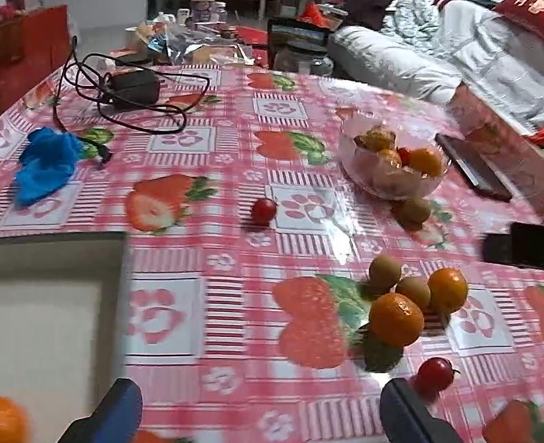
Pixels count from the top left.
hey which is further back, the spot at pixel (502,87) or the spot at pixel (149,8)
spot at pixel (149,8)
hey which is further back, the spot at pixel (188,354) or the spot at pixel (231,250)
spot at pixel (231,250)
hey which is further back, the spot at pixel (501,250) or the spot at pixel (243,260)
spot at pixel (243,260)
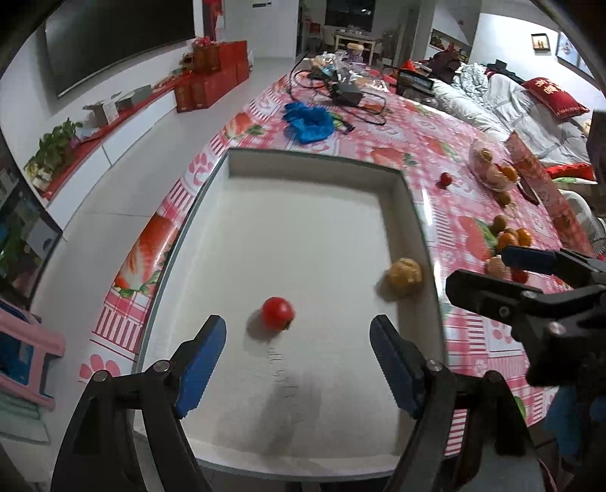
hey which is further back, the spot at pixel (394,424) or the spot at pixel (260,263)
spot at pixel (260,263)
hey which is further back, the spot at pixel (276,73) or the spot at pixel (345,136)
spot at pixel (276,73)
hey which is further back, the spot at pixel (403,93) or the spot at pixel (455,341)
spot at pixel (403,93)
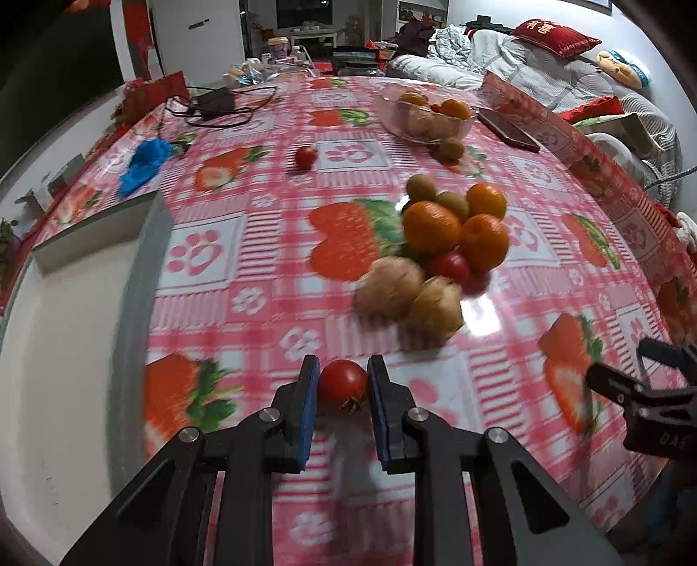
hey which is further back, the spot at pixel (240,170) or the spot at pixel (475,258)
spot at pixel (240,170)
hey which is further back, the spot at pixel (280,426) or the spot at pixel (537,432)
spot at pixel (537,432)
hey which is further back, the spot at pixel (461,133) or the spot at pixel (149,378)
spot at pixel (461,133)
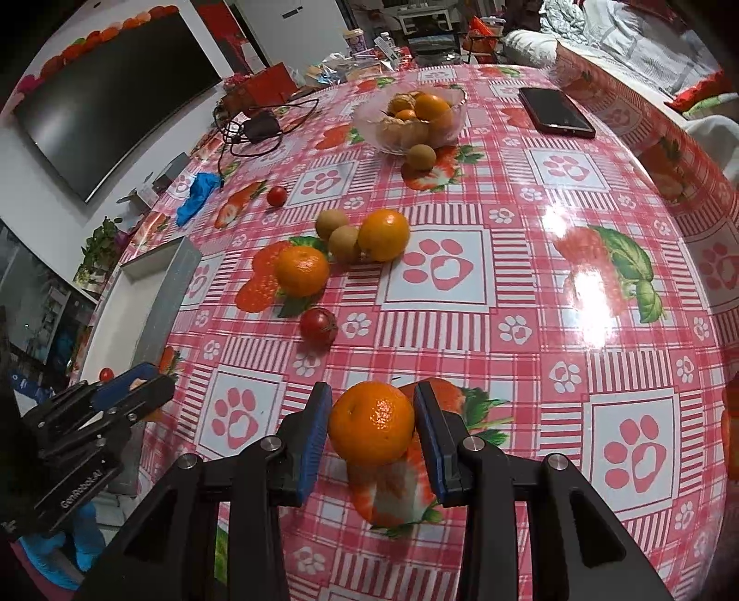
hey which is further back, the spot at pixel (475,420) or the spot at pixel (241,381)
spot at pixel (241,381)
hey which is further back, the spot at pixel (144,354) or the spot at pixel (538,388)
spot at pixel (144,354)
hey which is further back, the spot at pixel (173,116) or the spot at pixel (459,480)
spot at pixel (173,116)
